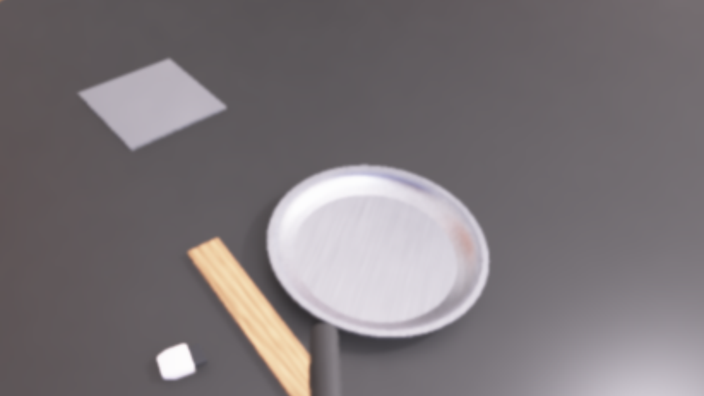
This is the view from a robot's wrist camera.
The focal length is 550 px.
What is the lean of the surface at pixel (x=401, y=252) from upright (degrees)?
90°
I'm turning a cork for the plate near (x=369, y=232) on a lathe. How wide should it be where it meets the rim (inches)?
5.8 inches
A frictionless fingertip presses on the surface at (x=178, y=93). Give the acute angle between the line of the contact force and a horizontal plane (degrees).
90°
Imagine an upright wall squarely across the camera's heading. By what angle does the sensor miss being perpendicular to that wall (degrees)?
45°
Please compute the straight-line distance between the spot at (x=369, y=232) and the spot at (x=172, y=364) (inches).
6.8 inches
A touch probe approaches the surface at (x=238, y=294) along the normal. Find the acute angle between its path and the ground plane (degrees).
90°
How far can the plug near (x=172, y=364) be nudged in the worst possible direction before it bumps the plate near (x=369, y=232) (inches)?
2.5 inches
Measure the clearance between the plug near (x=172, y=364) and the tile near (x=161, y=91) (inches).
7.7 inches
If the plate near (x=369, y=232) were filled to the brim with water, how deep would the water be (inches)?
0.5 inches
